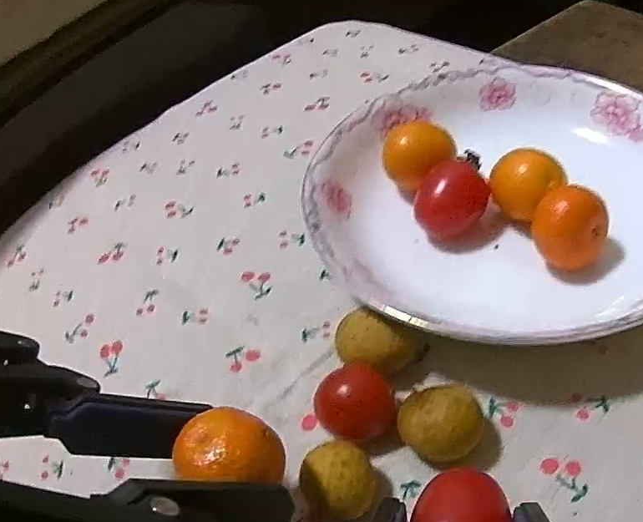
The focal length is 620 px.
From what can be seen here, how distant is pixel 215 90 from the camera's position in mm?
427

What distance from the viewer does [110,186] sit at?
1.215 ft

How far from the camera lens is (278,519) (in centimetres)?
16.2

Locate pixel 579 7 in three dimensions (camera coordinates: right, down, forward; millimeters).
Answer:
(198, -218, 455)

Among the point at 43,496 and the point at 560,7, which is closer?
the point at 43,496

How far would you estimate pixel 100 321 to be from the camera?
0.29 m

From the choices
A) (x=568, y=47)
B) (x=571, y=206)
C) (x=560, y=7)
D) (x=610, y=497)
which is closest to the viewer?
(x=610, y=497)

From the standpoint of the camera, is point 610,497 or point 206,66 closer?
point 610,497

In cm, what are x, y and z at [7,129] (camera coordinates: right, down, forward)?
(-21.3, -9.4, 37.5)

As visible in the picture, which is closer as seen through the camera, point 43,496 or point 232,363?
point 43,496

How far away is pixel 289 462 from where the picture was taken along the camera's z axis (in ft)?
0.72

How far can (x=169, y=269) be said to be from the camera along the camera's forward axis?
0.31m

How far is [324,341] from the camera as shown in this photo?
0.835 ft

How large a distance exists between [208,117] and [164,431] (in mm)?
263

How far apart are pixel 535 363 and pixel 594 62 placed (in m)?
0.27

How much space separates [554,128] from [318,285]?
0.484ft

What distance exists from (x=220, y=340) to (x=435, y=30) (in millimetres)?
525

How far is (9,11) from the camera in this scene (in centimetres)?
34.3

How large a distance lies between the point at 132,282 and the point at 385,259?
5.13 inches

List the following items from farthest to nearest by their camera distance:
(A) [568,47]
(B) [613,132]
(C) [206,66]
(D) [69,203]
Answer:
(C) [206,66] > (A) [568,47] > (D) [69,203] > (B) [613,132]

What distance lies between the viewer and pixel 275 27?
0.51 metres

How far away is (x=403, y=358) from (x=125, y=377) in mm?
128

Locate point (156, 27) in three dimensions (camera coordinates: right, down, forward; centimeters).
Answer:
(-12.7, -17.4, 43.1)
